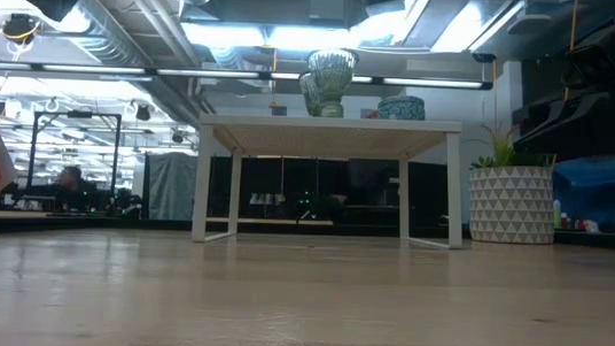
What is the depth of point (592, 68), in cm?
37.1
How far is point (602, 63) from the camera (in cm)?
35.7
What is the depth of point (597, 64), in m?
0.364
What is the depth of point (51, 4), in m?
0.282
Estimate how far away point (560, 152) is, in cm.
35.5
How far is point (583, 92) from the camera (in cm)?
39.4
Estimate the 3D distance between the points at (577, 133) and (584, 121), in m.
0.012
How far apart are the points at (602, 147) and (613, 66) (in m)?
0.078
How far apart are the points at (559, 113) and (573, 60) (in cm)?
5.7
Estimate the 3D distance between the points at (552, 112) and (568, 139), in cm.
5.7
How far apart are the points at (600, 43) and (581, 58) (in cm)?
3.1
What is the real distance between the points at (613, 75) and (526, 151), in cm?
10.7
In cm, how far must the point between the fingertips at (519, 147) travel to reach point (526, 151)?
1.1
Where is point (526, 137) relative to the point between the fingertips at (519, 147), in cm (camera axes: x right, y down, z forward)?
1.0, -1.1, 0.5
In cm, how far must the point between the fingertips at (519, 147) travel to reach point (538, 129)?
3.1
